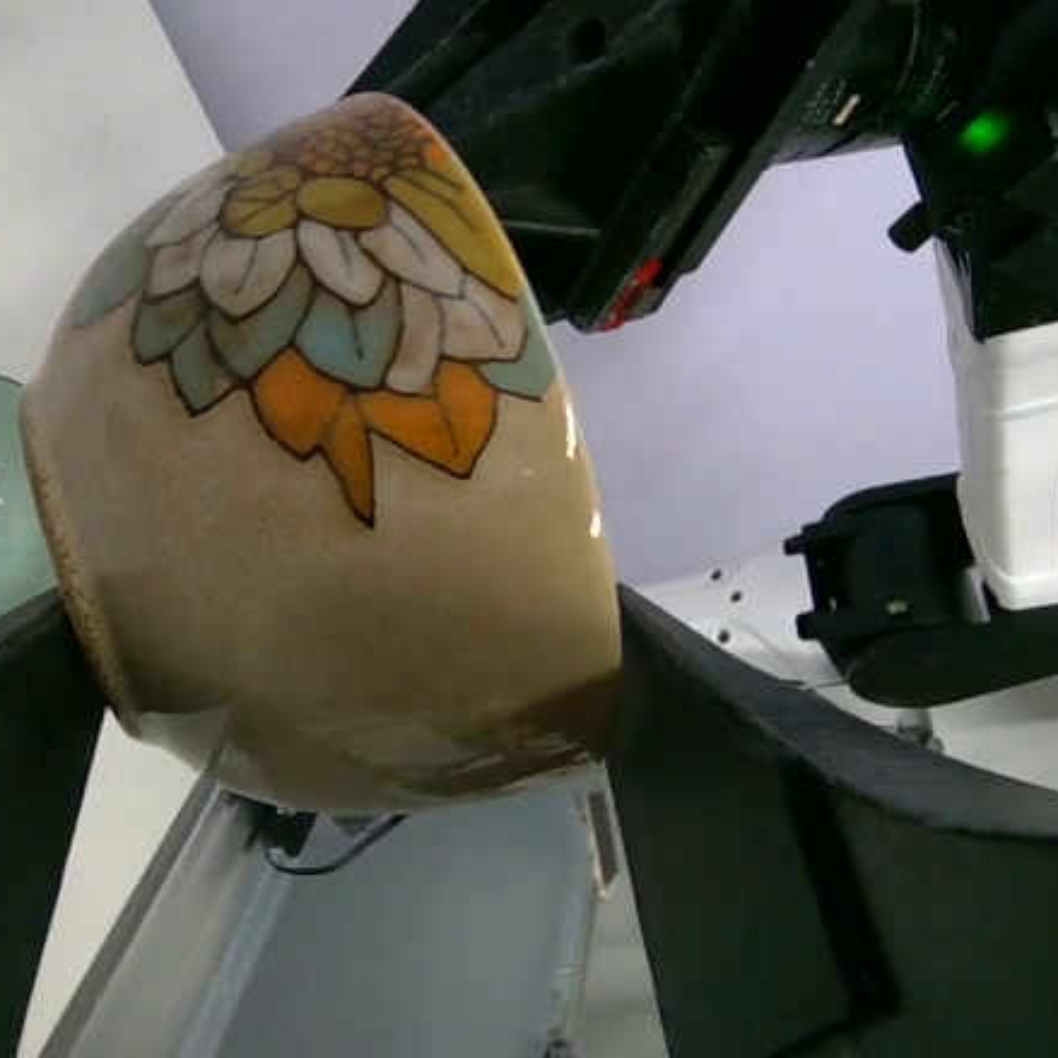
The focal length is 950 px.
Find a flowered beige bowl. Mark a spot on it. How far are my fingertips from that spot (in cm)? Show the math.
Where the fingertips would meet: pixel (351, 598), depth ≈ 14.9 cm
Flowered beige bowl: pixel (314, 490), depth ≈ 10.5 cm
Forward = object depth - fingertip depth = 10.5 - 14.9 = -4.4 cm
Right of the fingertips ≈ -0.2 cm
Down from the fingertips ≈ -1.7 cm
Distance = √(forward² + right² + down²) = √((-4.4)² + (-0.2)² + (-1.7)²) = 4.7 cm
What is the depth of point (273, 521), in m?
0.11
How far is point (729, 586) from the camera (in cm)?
48.2
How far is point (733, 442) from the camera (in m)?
0.77
